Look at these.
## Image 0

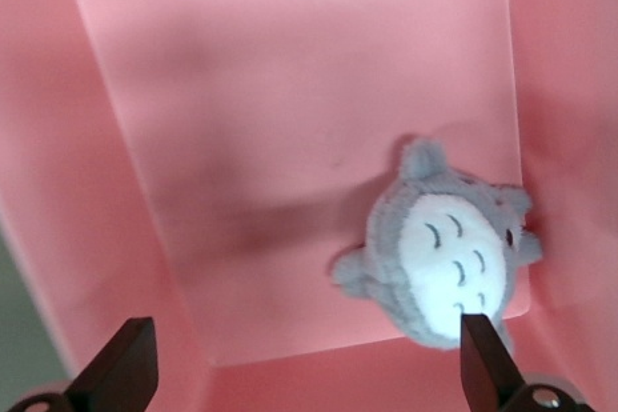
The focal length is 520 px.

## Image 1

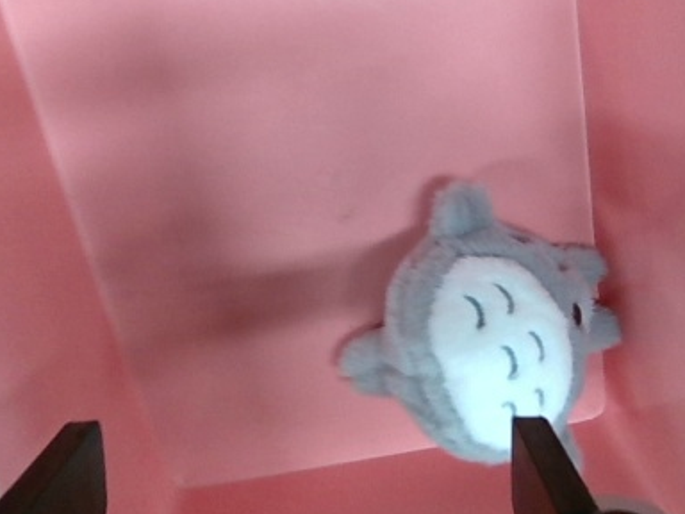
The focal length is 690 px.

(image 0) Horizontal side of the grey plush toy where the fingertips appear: left
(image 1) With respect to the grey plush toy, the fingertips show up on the left side of the frame.
